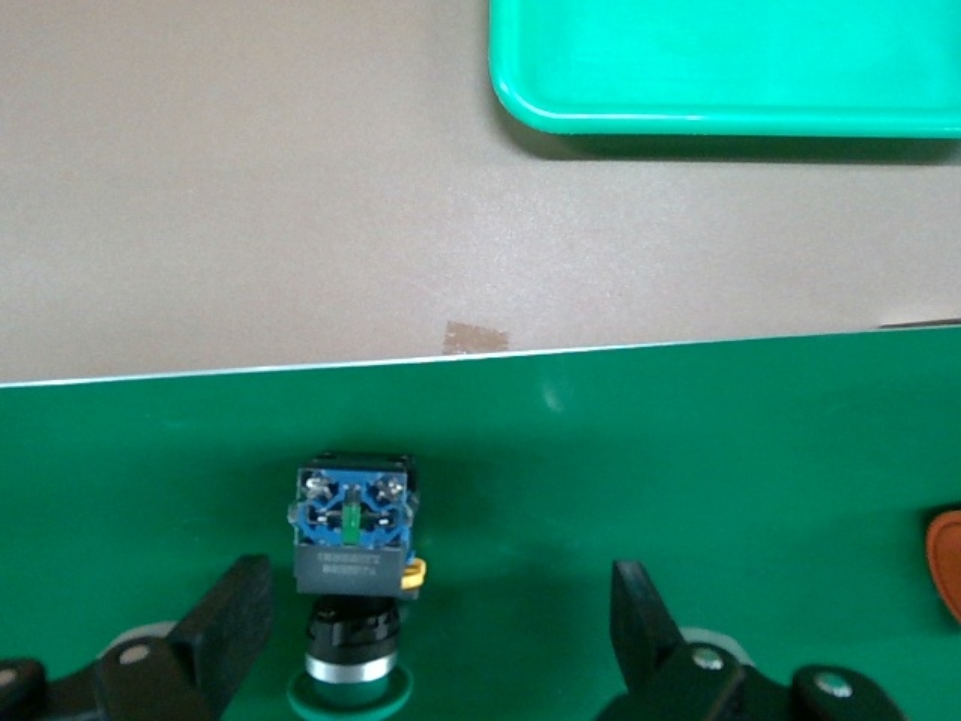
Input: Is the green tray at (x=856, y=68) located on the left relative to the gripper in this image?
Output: nope
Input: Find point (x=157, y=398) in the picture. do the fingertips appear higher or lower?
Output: lower
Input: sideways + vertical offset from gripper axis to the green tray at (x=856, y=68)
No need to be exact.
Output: right by 18 cm, up by 18 cm
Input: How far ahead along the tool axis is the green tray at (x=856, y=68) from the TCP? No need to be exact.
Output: 12 cm
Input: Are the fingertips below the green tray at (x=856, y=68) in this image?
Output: yep
